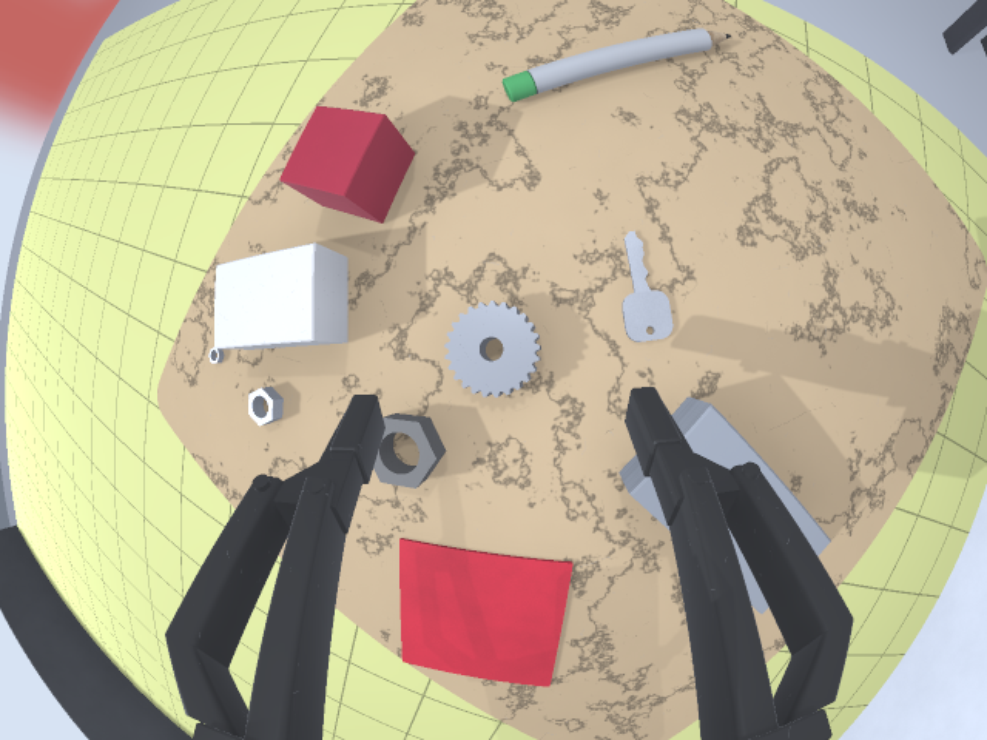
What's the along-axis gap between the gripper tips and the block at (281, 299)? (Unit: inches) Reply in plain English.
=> Approx. 2.8 inches.
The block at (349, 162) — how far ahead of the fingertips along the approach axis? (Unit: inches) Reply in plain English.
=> Around 3.5 inches to go.
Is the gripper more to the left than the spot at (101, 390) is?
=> No.
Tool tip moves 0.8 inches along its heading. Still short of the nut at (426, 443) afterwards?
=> Yes.
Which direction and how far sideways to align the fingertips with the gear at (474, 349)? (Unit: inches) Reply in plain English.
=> 0.5 inches left, roughly.
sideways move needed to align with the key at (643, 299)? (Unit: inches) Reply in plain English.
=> 2.6 inches right, approximately.
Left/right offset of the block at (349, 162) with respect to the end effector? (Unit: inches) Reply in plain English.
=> Around 2.7 inches left.
